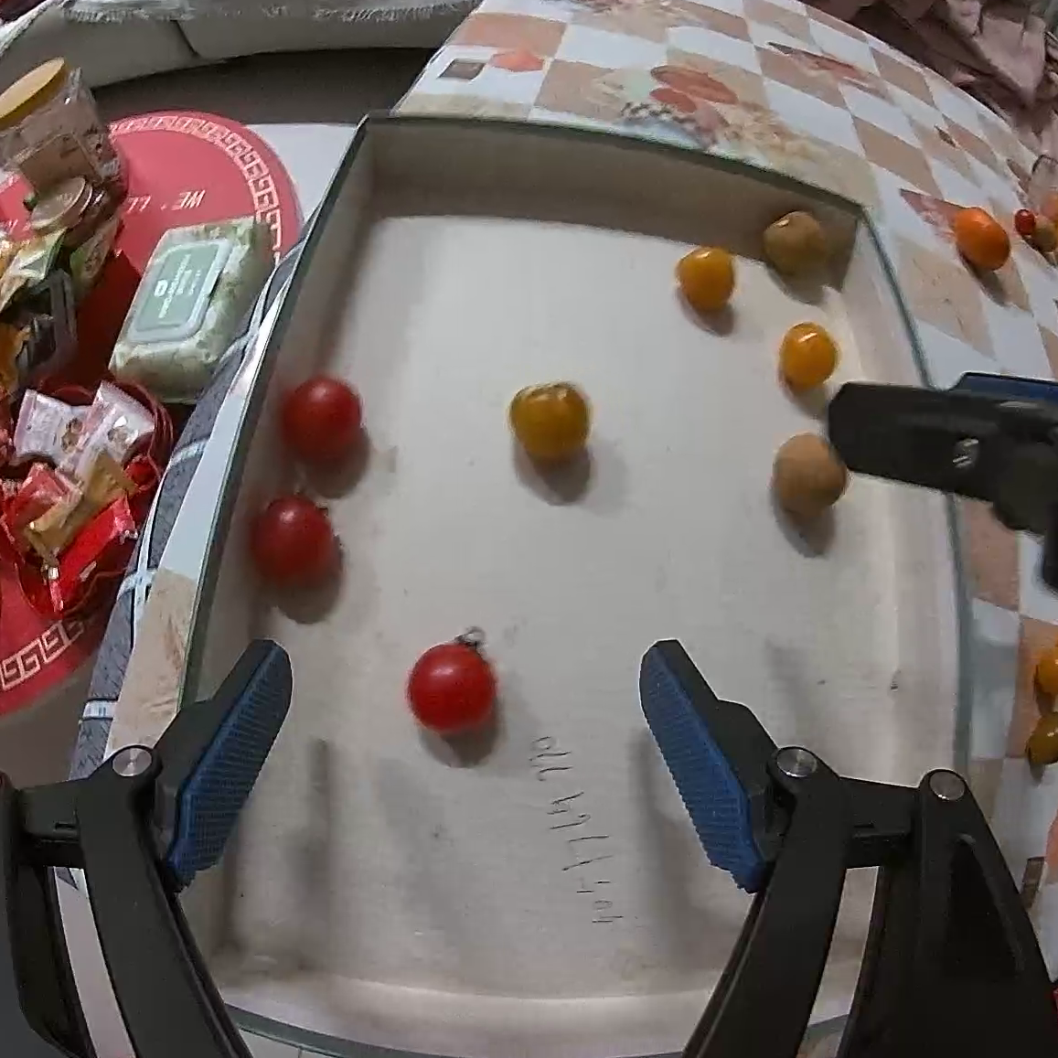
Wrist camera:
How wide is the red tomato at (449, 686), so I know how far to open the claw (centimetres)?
That'd be about 2.1 centimetres.
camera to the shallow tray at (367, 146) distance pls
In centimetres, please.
The shallow tray at (367, 146) sits about 17.9 centimetres away.
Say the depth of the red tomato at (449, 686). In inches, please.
4.9 inches from the camera.
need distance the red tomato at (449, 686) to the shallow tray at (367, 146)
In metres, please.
Estimated: 0.186 metres.
